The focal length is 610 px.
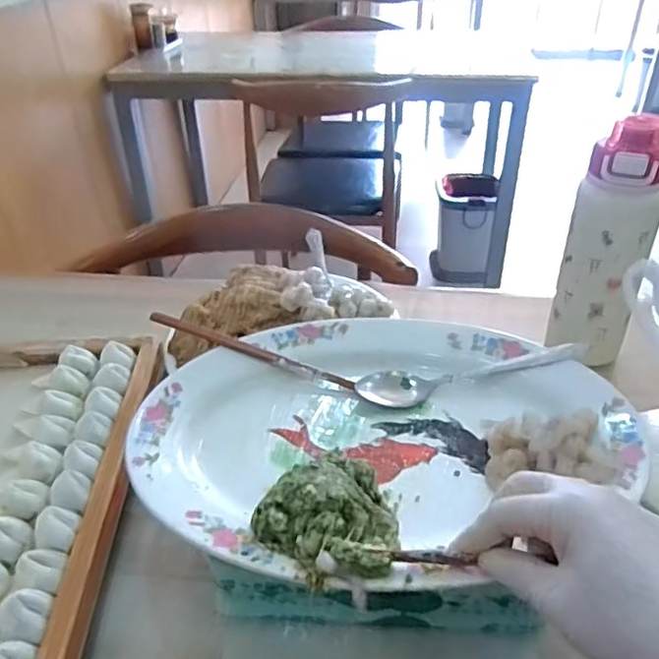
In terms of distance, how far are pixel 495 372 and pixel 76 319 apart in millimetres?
536

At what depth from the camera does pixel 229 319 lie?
589 mm

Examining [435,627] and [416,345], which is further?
[416,345]

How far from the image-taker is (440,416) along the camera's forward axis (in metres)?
0.462

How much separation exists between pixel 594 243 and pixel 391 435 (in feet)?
0.868

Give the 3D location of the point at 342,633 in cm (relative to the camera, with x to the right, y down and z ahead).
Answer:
(0.9, 20.8, 41.4)

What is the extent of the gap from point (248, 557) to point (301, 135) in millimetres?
2269

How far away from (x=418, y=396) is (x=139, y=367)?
0.282 metres

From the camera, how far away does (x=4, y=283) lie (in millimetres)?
845

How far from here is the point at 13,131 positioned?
1.410 meters

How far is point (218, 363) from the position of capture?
0.493m

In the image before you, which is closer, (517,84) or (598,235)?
(598,235)

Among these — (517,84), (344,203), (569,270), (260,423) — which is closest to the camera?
(260,423)

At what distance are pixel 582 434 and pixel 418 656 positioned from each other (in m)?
0.182

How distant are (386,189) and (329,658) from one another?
57.26 inches

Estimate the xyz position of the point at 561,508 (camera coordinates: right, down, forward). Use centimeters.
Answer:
(10.9, 8.4, 28.6)

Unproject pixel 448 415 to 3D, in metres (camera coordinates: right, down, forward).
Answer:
(0.090, 0.066, 0.461)

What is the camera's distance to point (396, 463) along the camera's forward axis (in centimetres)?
42.8

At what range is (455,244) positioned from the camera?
6.931 feet

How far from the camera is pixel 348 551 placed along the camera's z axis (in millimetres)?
328

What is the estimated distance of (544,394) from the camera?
1.494 ft

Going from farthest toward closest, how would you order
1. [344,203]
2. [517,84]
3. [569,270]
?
[344,203] > [517,84] > [569,270]

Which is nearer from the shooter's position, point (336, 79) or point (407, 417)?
point (407, 417)
